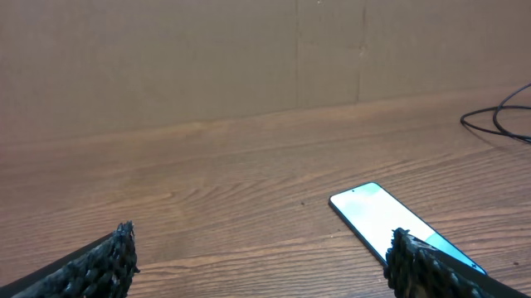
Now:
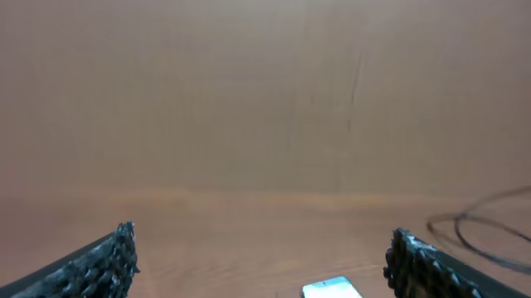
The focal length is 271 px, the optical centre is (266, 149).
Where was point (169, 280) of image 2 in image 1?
[193, 202]
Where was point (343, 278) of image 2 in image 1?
[373, 184]
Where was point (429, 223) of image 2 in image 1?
[462, 119]
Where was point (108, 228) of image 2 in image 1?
[126, 164]
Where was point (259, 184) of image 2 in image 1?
[273, 104]
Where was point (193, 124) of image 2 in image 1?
[192, 47]
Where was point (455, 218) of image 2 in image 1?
[493, 109]
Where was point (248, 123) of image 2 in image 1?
[251, 37]
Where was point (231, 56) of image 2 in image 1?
out of view
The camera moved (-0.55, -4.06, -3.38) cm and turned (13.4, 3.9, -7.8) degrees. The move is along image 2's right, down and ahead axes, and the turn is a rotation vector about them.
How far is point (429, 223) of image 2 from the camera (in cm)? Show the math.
Match in image 1: (462, 119)
Lens distortion: small
Corrected for the turn = (462, 119) rotated by (-13.4, -3.9, 7.8) degrees = (435, 207)
Shift in y = 207 − 223 = -16 px
Pixels from centre = 207 − 149 = 58 px
Depth = (focal length × move down − pixels from centre × move ahead) / shift = (271 × (-4.06) − 58 × (-3.38)) / (-16) = (-1100.26 − (-196.04)) / (-16) = -904.22 / (-16) = 56.5 cm
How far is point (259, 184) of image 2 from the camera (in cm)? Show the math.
Match in image 1: (273, 104)
Lens distortion: small
Corrected for the turn = (273, 104) rotated by (-13.4, -3.9, 7.8) degrees = (256, 168)
Shift in y = 168 − 184 = -16 px
Pixels from centre = 168 − 149 = 19 px
Depth = (focal length × move down − pixels from centre × move ahead) / shift = (271 × (-4.06) − 19 × (-3.38)) / (-16) = (-1100.26 − (-64.22)) / (-16) = -1036.04 / (-16) = 64.8 cm
